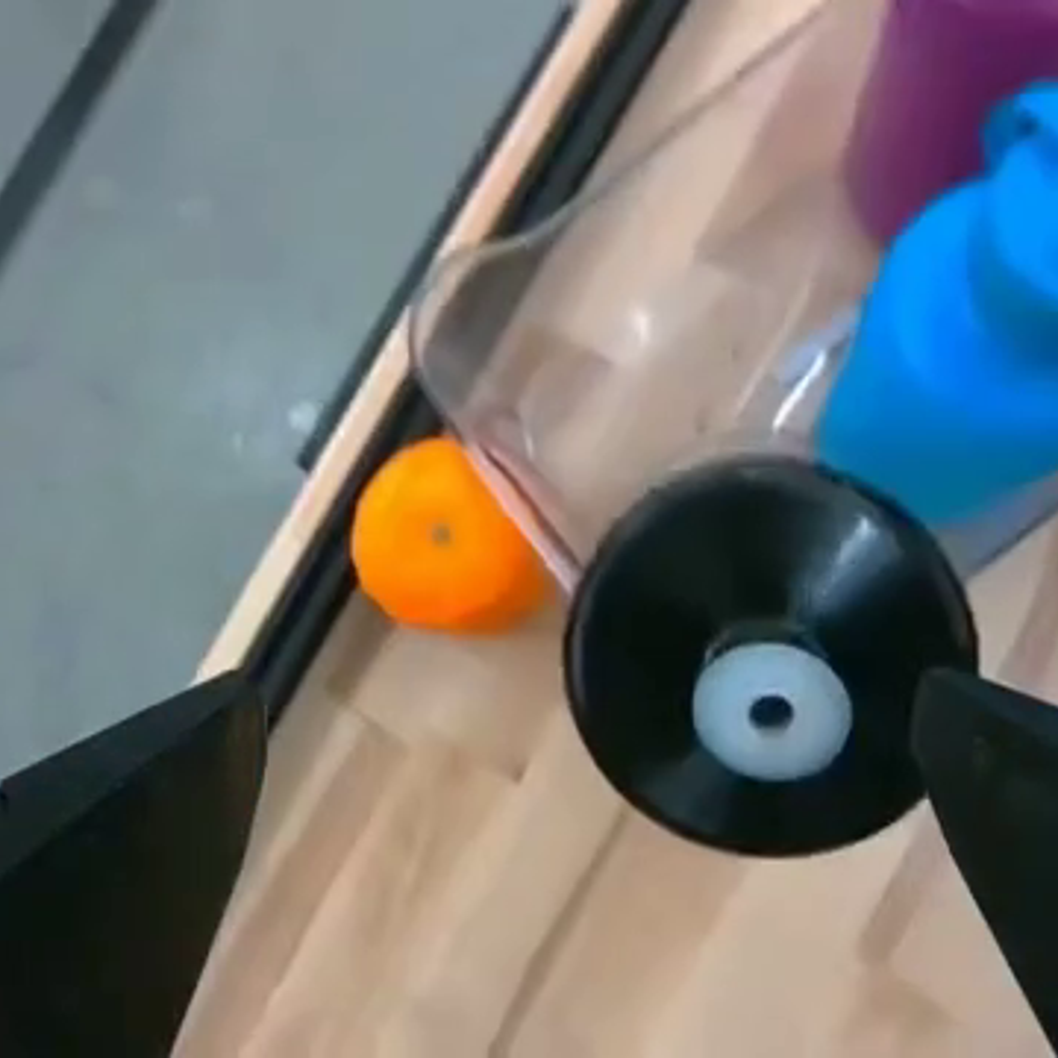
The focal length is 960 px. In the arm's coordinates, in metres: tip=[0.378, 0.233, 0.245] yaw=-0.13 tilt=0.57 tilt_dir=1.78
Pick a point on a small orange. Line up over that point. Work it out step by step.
Small orange: pixel (448, 562)
Where the gripper would land: (633, 707)
Offset right in the image ≈ -0.076 m
Offset up in the image ≈ 0.052 m
Image right, in the arm's axes = (cos(yaw), sin(yaw)) = (cos(-0.13), sin(-0.13)) = (0.992, -0.130)
Image up, in the arm's axes = (-sin(yaw), cos(yaw)) = (0.130, 0.992)
Move = offset right × image right + offset up × image up = -0.076 × (0.992, -0.130) + 0.052 × (0.130, 0.992) = (-0.069, 0.061) m
Goal = tip + move = (0.378, 0.233) + (-0.069, 0.061) = (0.309, 0.294) m
Distance to move = √((-0.069)² + 0.061²) = 0.092 m
Lined up before moving (within 0.02 m)? 0.092 ≥ 0.02, so no
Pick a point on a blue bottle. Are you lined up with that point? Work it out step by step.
Blue bottle: pixel (1053, 274)
Where the gripper would land: (633, 707)
Offset right in the image ≈ 0.079 m
Offset up in the image ≈ 0.080 m
Image right, in the arm's axes = (cos(yaw), sin(yaw)) = (cos(-0.13), sin(-0.13)) = (0.992, -0.130)
Image up, in the arm's axes = (-sin(yaw), cos(yaw)) = (0.130, 0.992)
Move = offset right × image right + offset up × image up = 0.079 × (0.992, -0.130) + 0.080 × (0.130, 0.992) = (0.089, 0.069) m
Goal = tip + move = (0.378, 0.233) + (0.089, 0.069) = (0.467, 0.302) m
Distance to move = √(0.089² + 0.069²) = 0.113 m
Lined up (within 0.02 m)? 0.113 ≥ 0.02, so no
